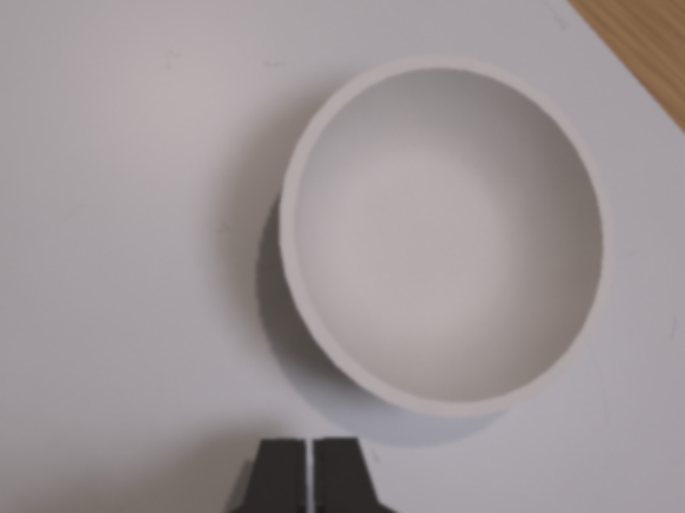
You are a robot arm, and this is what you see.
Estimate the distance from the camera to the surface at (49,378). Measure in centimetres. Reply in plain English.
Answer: The image puts the surface at (49,378) at a depth of 13.0 cm.
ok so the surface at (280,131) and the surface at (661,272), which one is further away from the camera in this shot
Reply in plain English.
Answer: Checking the surface at (280,131) against the surface at (661,272), the farther from the camera turns out to be the surface at (661,272).
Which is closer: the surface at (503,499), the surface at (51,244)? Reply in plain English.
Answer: Of the surface at (503,499) and the surface at (51,244), the one in front from the camera's view is the surface at (51,244).
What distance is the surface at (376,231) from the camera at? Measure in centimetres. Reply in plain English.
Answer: The surface at (376,231) has a depth from the camera of 15.2 cm.
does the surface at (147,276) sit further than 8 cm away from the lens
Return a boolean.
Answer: True
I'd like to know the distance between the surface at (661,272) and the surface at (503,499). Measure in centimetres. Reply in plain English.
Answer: Going straight from the surface at (661,272) to the surface at (503,499) covers 7.6 cm.
